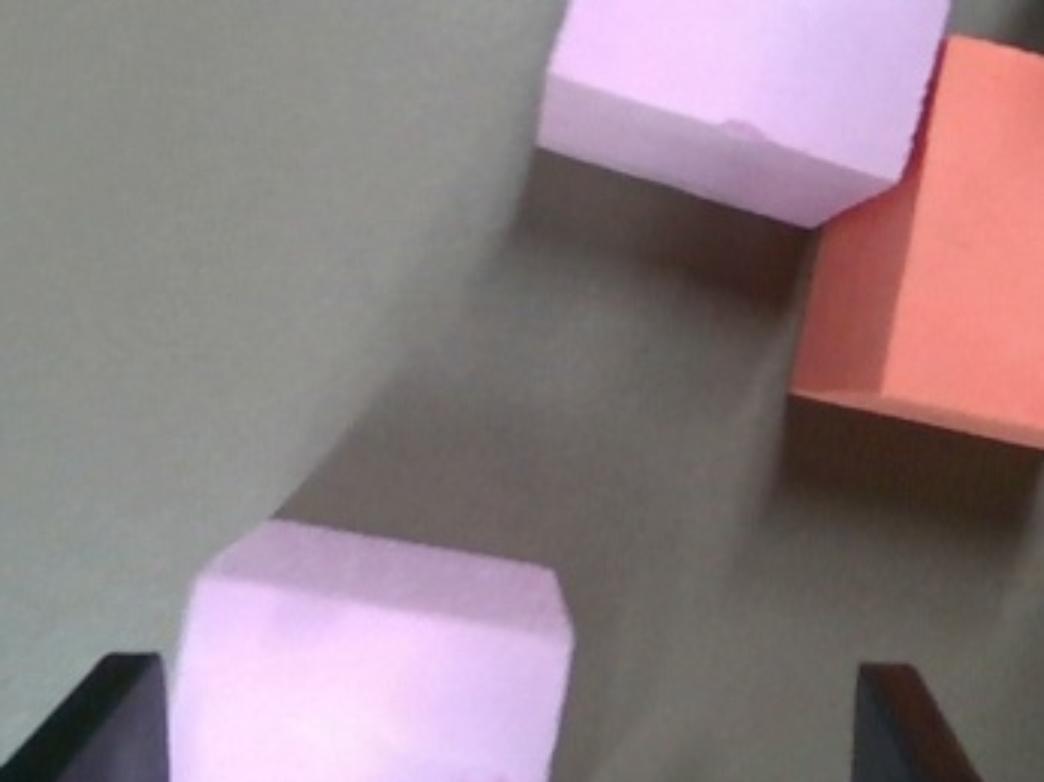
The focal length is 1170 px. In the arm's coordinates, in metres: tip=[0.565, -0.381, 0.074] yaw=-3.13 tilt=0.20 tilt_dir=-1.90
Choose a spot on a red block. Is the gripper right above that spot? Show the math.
Red block: pixel (1042, 285)
Going straight down, the gripper lands at: (512, 692)
Offset right in the image ≈ 0.089 m
Offset up in the image ≈ 0.063 m
Image right, in the arm's axes = (cos(yaw), sin(yaw)) = (cos(-3.13), sin(-3.13)) = (-1.000, -0.012)
Image up, in the arm's axes = (-sin(yaw), cos(yaw)) = (0.012, -1.000)
Move = offset right × image right + offset up × image up = 0.089 × (-1.000, -0.012) + 0.063 × (0.012, -1.000) = (-0.088, -0.064) m
Target = tip + move = (0.565, -0.381) + (-0.088, -0.064) = (0.477, -0.445) m
Distance to move = √((-0.088)² + (-0.064)²) = 0.109 m
Lined up (within 0.02 m)? 0.109 ≥ 0.02, so no
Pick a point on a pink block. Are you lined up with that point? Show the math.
Pink block: pixel (761, 4)
Going straight down, the gripper lands at: (512, 692)
Offset right in the image ≈ 0.042 m
Offset up in the image ≈ 0.110 m
Image right, in the arm's axes = (cos(yaw), sin(yaw)) = (cos(-3.13), sin(-3.13)) = (-1.000, -0.012)
Image up, in the arm's axes = (-sin(yaw), cos(yaw)) = (0.012, -1.000)
Move = offset right × image right + offset up × image up = 0.042 × (-1.000, -0.012) + 0.110 × (0.012, -1.000) = (-0.041, -0.111) m
Target = tip + move = (0.565, -0.381) + (-0.041, -0.111) = (0.524, -0.492) m
Distance to move = √((-0.041)² + (-0.111)²) = 0.118 m
Lined up (within 0.02 m)? 0.118 ≥ 0.02, so no
